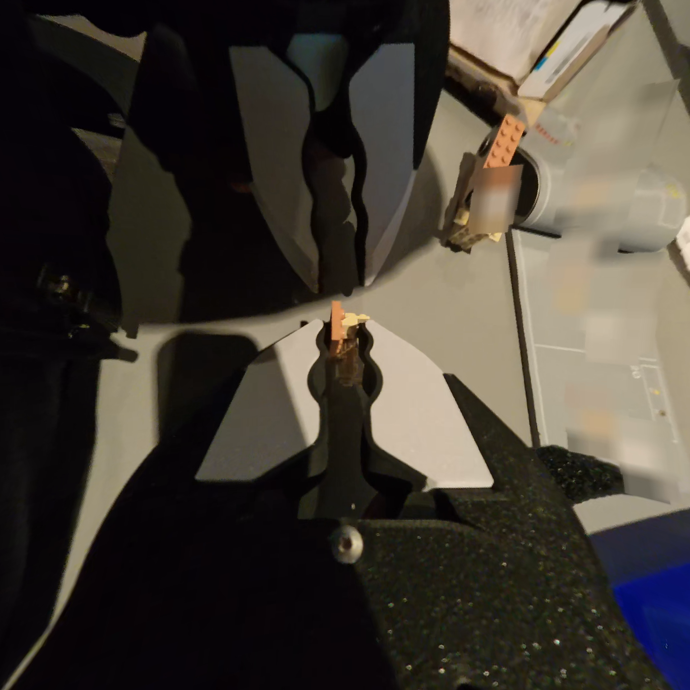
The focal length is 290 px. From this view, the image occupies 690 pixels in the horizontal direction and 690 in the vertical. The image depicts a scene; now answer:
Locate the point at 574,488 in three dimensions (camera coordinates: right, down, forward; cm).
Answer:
(7.2, 4.5, 9.1)

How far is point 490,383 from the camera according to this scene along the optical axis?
7.30 inches

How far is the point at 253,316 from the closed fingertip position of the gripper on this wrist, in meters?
0.052

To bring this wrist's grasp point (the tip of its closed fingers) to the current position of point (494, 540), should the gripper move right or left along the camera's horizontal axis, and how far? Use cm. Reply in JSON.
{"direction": "right", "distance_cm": 2.7}

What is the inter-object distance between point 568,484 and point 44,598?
0.636 feet

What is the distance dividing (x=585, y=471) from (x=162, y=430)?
16.8 cm

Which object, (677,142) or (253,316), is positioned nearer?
(253,316)

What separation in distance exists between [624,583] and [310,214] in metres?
0.270

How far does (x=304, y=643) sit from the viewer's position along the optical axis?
0.040m

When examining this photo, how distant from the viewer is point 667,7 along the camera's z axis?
1.387 feet

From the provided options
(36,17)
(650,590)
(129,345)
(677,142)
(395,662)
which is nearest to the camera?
(395,662)

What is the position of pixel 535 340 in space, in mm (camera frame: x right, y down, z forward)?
(131, -3, 199)

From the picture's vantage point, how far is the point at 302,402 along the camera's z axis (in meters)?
0.083

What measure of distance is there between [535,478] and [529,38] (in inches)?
13.90

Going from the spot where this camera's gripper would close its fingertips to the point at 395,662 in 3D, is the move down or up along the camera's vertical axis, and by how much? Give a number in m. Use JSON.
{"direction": "down", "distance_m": 0.052}

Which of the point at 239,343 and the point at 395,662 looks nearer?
the point at 395,662

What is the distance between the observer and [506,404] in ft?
0.605

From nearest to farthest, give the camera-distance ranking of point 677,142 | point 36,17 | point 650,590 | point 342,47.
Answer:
point 342,47 → point 650,590 → point 36,17 → point 677,142

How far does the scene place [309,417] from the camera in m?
0.079

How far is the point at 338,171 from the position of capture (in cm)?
19.8

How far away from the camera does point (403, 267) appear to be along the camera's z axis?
0.191 m

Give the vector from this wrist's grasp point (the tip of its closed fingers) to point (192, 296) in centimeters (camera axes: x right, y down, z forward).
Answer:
(-8.1, -1.6, 0.9)

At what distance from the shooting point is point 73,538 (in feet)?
0.384

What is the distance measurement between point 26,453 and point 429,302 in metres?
0.202

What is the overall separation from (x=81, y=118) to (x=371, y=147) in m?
0.203

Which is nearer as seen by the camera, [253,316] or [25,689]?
[25,689]

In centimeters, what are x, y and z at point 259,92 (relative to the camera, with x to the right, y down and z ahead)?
(-3.1, -9.2, 10.5)
